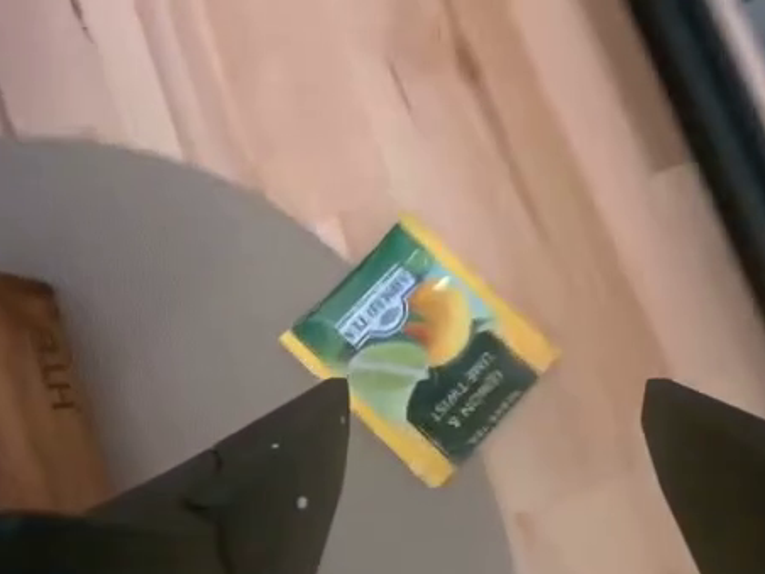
In 3D, how far are the fingertips from the yellow-green tea packet seen at (412, 331)?
90 millimeters
